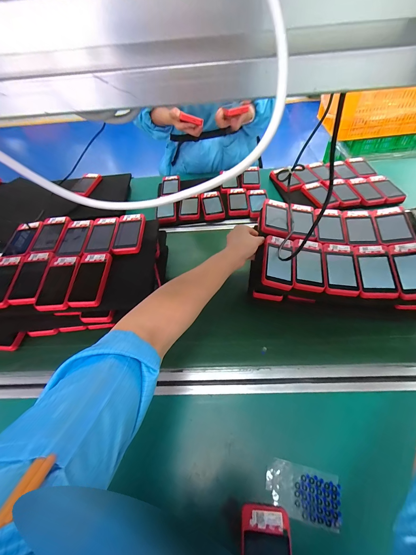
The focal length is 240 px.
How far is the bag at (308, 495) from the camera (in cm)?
34.7
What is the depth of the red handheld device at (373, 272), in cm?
47.7
